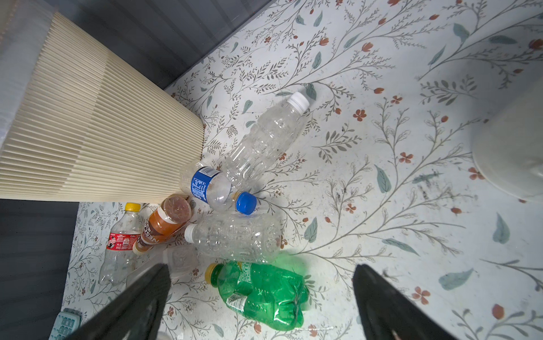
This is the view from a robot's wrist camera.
Question: Should a person facing the camera turn right to look at the orange-labelled bottle located at (168, 218)?
A. yes B. no
Answer: A

Question: If a gradient fades the image to black at its bottom edge, which of the green bottle located at (264, 292) or the orange-labelled bottle located at (168, 218) would be dimmed more?
A. the orange-labelled bottle B. the green bottle
Answer: B

Question: If someone named the wrong side of the orange-labelled bottle located at (168, 218) for the green bottle located at (264, 292) from the camera's view, which side would the error say: right or left?
A. right B. left
Answer: B

